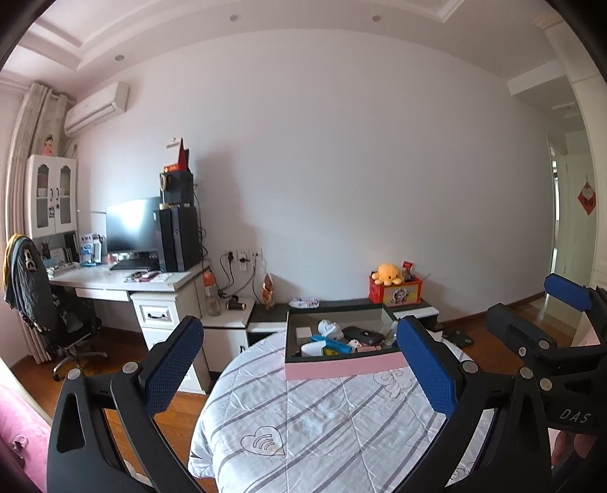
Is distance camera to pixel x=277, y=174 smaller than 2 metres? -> Yes
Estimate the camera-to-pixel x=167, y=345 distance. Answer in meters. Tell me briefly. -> From the viewpoint of this photo, pixel x=167, y=345 is 0.08 metres away.
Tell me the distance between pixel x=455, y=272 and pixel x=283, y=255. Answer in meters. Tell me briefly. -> Pixel x=455, y=272 and pixel x=283, y=255 sit about 1.40 metres from each other.
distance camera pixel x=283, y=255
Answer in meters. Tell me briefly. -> From the lens, pixel x=283, y=255 is about 1.54 metres away.
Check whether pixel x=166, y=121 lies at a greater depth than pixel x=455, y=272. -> No
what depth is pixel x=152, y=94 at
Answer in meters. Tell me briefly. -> Seen from the camera, pixel x=152, y=94 lies at a depth of 1.32 metres.
